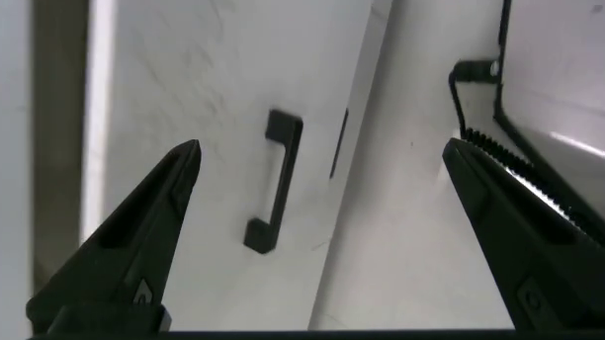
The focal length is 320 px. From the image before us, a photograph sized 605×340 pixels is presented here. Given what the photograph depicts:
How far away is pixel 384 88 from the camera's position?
50.8cm

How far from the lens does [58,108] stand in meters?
0.184

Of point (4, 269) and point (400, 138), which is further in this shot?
point (400, 138)

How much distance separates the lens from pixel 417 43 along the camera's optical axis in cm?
53.2

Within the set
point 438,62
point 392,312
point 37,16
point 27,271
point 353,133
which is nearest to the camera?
point 37,16

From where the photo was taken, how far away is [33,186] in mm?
185

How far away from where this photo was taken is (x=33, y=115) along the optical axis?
0.176m

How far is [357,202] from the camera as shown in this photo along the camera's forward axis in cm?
55.5

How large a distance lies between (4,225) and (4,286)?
0.126 feet

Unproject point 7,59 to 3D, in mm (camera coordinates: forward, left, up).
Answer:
(163, 149, 55)

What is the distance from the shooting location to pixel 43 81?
0.175 m

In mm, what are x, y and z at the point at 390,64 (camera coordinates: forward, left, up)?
(503, -136, 163)

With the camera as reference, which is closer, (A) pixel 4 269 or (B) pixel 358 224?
(A) pixel 4 269

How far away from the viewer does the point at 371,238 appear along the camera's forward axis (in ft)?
2.113

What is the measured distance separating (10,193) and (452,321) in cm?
65.1

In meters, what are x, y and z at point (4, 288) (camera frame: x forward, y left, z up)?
(0.190, 0.175, -0.070)

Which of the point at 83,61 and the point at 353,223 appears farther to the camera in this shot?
the point at 353,223

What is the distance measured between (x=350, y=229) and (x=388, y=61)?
287mm

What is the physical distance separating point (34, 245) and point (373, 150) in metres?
0.455

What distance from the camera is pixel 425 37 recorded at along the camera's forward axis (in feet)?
1.752

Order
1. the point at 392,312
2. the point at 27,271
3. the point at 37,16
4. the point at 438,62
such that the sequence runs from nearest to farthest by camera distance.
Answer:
the point at 37,16
the point at 27,271
the point at 438,62
the point at 392,312

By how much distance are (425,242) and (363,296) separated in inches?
6.75

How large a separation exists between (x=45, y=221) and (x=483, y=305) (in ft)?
2.051
